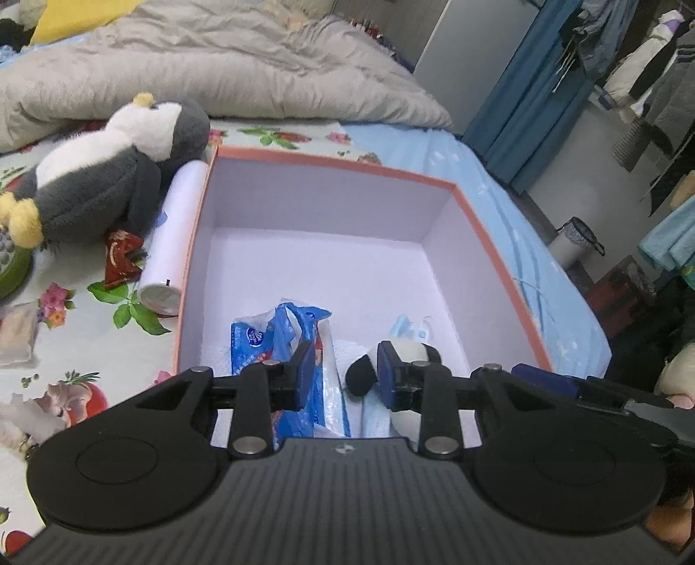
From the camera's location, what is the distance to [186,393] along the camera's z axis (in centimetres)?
7.7

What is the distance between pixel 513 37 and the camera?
150.4 cm

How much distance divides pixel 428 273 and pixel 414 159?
1.039 ft

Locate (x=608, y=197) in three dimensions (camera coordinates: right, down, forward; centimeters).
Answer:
(163.7, -47.6, 150.5)

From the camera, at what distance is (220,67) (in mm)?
478

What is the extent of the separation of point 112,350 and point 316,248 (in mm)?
276

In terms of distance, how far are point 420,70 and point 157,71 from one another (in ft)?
5.297

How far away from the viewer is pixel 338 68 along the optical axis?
70.0cm

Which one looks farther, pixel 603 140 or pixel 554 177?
pixel 554 177

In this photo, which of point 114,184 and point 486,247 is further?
point 486,247

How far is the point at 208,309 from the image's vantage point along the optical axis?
1.044 feet

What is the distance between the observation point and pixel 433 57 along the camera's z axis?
1.527 m

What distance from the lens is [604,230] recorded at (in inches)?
61.90

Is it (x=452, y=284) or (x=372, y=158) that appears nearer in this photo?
(x=452, y=284)

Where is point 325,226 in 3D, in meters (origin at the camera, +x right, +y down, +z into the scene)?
(-0.028, -0.062, 0.428)

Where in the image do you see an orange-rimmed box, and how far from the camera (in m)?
(463, 243), 0.391 m

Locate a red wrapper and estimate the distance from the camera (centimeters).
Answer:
[122, 261], 29.3 centimeters

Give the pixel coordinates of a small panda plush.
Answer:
(408, 352)

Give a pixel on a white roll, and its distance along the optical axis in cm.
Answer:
[174,244], 29.4 cm

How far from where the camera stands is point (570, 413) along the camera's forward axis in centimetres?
6.1

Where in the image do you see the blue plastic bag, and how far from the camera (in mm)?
(278, 343), 255 mm

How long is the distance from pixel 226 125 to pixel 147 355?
1.391ft
